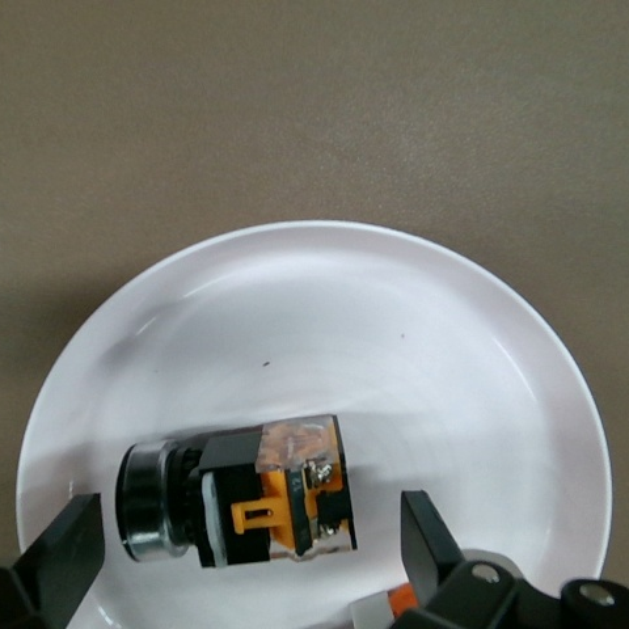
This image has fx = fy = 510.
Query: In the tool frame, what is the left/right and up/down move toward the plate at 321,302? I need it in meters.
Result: 0.023 meters to the right / 0.064 meters up
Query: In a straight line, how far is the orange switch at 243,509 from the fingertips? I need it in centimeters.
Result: about 2.7 centimeters
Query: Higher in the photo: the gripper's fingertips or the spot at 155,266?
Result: the spot at 155,266
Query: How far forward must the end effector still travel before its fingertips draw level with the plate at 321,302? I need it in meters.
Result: about 0.007 meters
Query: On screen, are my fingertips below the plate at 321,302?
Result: yes
